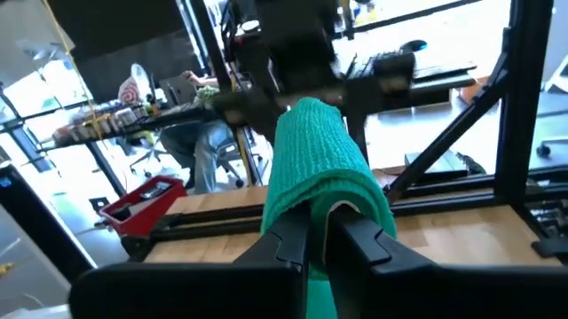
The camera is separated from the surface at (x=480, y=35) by 279.5cm.
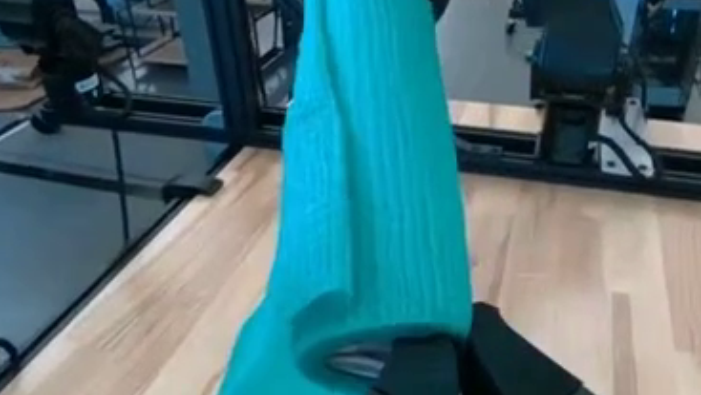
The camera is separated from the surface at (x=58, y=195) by 215.4cm.
